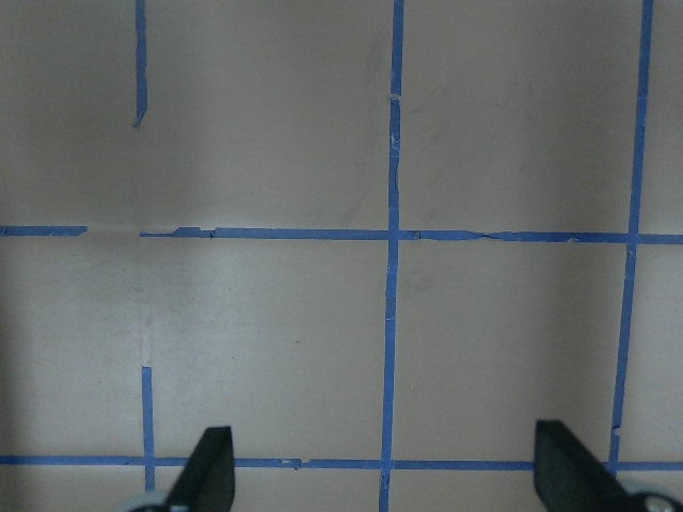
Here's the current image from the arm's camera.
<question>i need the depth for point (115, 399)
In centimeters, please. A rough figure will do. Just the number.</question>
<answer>50</answer>
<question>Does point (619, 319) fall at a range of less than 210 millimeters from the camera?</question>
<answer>nope</answer>
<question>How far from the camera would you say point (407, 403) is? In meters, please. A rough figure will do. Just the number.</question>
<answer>0.50</answer>
